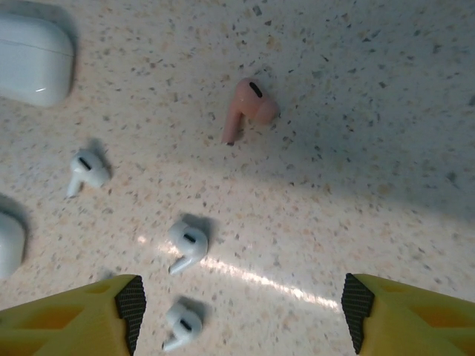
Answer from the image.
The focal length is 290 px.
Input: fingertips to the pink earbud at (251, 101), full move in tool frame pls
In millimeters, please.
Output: 4mm to the right; 48mm up; 58mm forward
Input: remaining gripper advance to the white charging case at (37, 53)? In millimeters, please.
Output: 90mm
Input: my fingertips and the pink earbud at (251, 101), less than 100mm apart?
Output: Yes
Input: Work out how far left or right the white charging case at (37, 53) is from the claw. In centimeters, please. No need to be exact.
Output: 10cm to the left
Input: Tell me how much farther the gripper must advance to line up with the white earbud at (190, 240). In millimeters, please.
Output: 49mm
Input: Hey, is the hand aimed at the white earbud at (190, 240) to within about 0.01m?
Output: No
